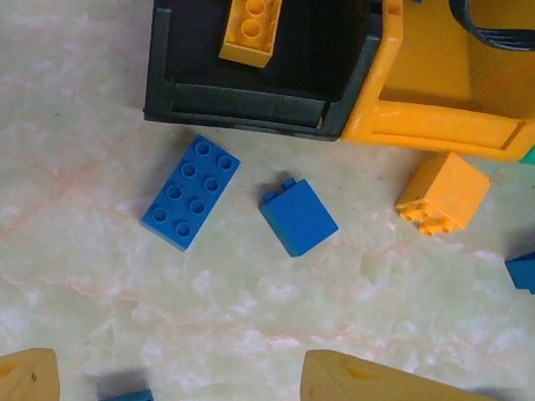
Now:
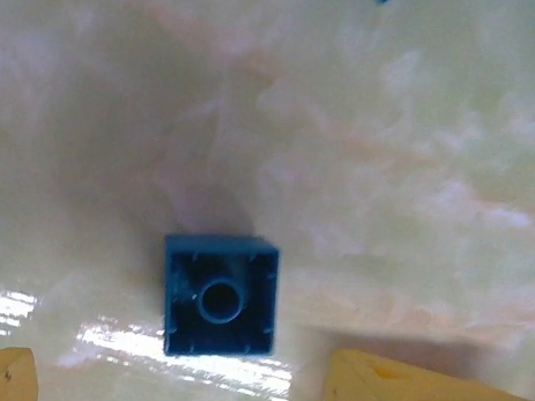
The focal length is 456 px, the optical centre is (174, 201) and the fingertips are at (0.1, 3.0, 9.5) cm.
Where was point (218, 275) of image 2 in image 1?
out of view
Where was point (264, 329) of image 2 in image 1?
out of view
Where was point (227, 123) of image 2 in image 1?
[118, 331]
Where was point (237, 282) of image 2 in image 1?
out of view
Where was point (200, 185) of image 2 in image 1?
[111, 369]
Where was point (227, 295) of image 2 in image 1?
out of view
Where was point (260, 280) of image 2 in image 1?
out of view
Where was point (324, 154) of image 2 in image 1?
[174, 334]
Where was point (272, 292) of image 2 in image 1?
out of view
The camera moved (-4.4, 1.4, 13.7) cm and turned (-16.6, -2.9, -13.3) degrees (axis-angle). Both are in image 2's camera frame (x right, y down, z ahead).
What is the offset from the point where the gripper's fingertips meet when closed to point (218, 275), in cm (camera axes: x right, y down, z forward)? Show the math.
Match in image 1: out of view, so can't triangulate
Depth ≈ 13.2 cm
Right of the camera = (x - centre x) · depth / focal length = (218 - 174) · 13.2 / 456 = 1.3 cm
Down from the camera = (y - centre y) · depth / focal length = (275 - 201) · 13.2 / 456 = 2.1 cm
From the fingertips = (right, down, depth) - fingertips = (1.3, 2.1, 13.2) - (0.1, 3.0, 9.5) = (1.2, -0.9, 3.7) cm
Between the fingers? no
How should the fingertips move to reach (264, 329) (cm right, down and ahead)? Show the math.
Match in image 1: out of view, so can't triangulate
Depth ≈ 13.3 cm
Right of the camera = (x - centre x) · depth / focal length = (264 - 174) · 13.3 / 456 = 2.6 cm
Down from the camera = (y - centre y) · depth / focal length = (329 - 201) · 13.3 / 456 = 3.7 cm
From the fingertips = (right, down, depth) - fingertips = (2.6, 3.7, 13.3) - (0.1, 3.0, 9.5) = (2.5, 0.7, 3.8) cm
Between the fingers? no
